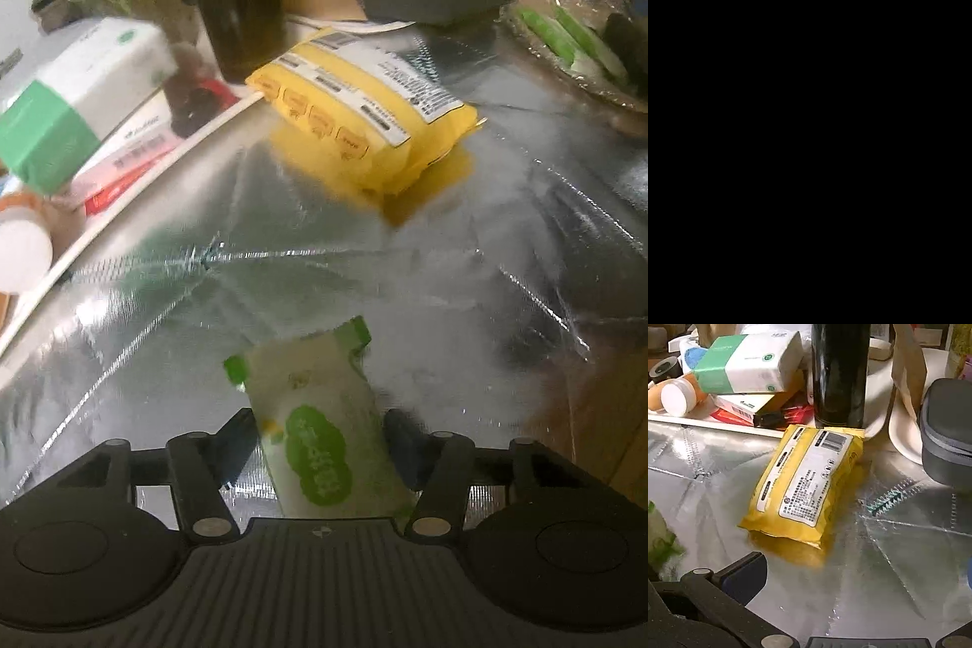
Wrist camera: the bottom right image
30 inches — is point (927,505) closer than that to the camera? (Y/N) Answer: Y.
Could you estimate how far the yellow pack at pixel (806,483) is from the camera? Measure in inches. Answer: 11.3 inches.
The black flask at pixel (842,331) — depth? Measure in inches. Answer: 11.0 inches.
Which has the larger distance to the camera, point (826,335) or point (862,633)? Answer: Point (826,335).
farther from camera: point (775,507) or point (683,600)? Answer: Point (775,507).
Can you estimate how far the black flask at pixel (842,331) is from the yellow pack at pixel (806,483)? Measure in inches. Answer: 6.1 inches.
how much behind point (774,607) is point (720,502)
Measure in inches. Answer: 3.1 inches.
